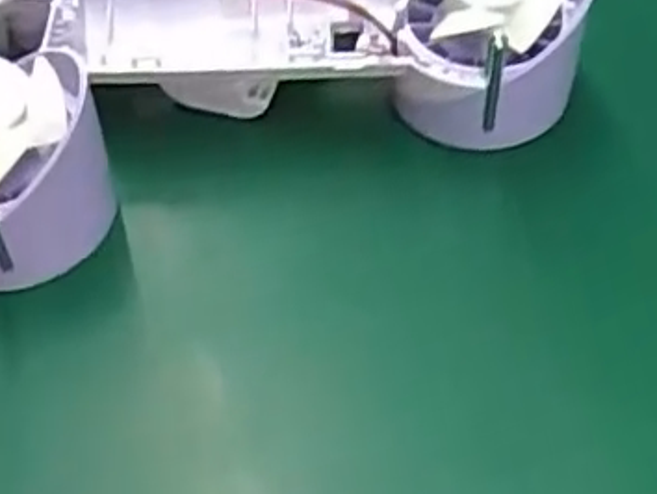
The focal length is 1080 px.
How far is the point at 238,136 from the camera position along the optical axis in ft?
1.217

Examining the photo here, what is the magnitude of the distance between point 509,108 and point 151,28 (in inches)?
4.88

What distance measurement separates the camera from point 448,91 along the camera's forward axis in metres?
0.335

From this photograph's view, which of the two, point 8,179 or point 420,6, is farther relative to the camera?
point 420,6

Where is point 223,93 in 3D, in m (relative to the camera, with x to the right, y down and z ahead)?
(-0.035, -0.051, 0.354)

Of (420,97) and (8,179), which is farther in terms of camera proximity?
(420,97)

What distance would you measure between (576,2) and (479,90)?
42 mm

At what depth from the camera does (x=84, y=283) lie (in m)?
0.336

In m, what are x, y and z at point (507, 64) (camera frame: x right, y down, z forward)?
(0.055, -0.056, 0.327)

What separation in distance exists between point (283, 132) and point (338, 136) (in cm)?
1.9

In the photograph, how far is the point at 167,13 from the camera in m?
0.364

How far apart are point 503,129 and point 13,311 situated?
0.165m

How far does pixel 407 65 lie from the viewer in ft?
1.123

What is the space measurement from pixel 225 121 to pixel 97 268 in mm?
70

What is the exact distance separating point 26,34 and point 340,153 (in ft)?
0.397

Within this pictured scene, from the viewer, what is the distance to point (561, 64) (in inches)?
13.26

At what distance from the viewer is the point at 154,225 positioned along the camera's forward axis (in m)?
0.380

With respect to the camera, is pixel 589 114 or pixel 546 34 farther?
pixel 589 114

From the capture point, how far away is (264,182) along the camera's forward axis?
379 millimetres

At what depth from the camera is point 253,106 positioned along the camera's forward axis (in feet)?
1.188

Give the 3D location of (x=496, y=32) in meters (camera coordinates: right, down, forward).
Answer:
(0.050, -0.063, 0.317)
